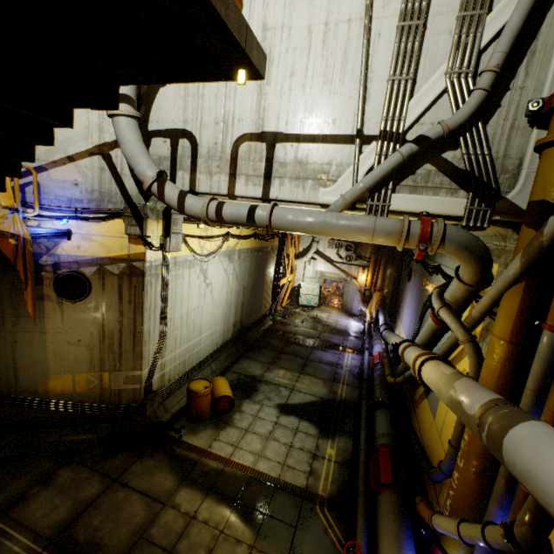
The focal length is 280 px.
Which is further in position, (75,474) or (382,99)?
(75,474)

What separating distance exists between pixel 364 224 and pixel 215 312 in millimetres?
8398

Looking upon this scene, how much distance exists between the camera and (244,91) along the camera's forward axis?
598 cm

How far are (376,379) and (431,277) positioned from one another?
4.90 meters

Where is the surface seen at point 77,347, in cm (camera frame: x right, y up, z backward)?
(-543, -192, -757)

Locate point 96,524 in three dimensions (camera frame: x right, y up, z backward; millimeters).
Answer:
(-3878, -5320, -5975)

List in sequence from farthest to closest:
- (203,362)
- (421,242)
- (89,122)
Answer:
1. (203,362)
2. (89,122)
3. (421,242)

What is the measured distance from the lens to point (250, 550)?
230 inches

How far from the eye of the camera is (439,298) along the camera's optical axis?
6.11 metres

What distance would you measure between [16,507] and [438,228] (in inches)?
409

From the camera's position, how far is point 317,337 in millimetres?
17669

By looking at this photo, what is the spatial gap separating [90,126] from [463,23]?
7.78m

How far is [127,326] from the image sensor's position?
783 centimetres

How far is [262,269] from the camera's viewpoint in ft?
53.9

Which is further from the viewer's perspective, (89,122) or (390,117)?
(89,122)

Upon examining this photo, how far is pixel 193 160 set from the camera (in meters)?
6.59

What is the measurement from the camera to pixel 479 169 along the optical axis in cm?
490

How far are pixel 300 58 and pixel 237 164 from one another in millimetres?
2362

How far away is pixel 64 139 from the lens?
6.53 meters

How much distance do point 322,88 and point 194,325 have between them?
8.48m

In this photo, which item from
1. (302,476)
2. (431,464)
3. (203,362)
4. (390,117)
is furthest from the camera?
(203,362)

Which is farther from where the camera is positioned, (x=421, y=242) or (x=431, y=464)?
(x=431, y=464)

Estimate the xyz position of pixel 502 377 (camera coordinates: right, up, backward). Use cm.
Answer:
(363, -162, -450)
